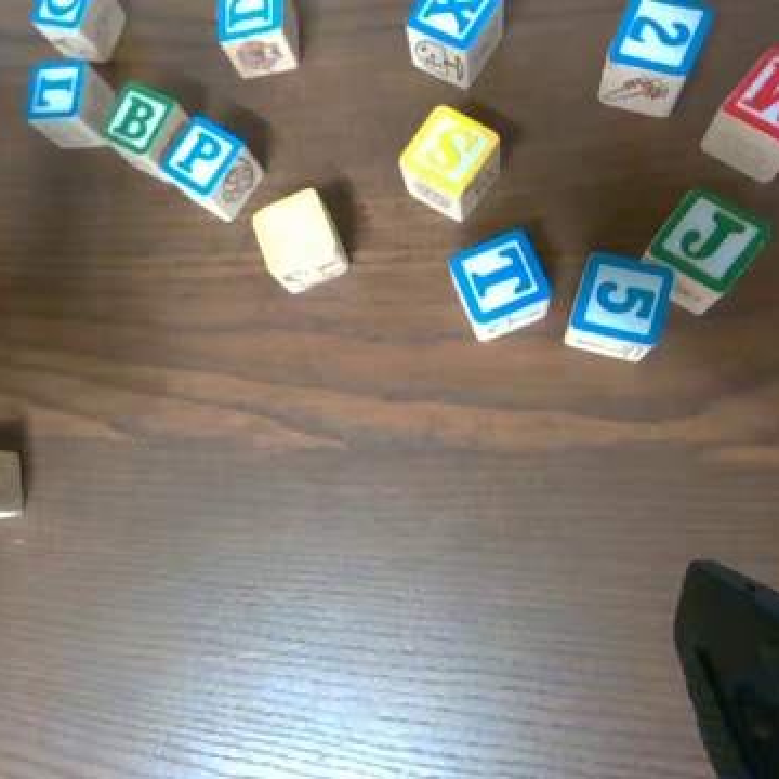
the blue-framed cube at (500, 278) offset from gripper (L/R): right by 8 centimeters
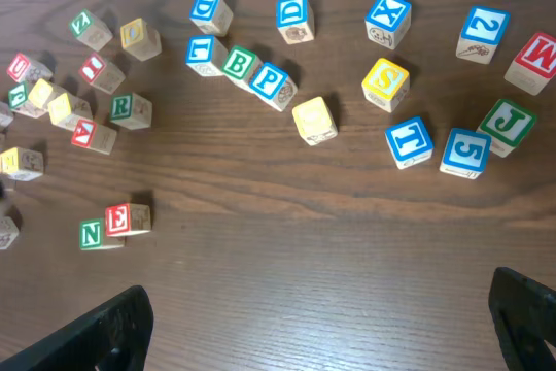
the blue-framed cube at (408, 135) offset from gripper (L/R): right by 8 centimeters
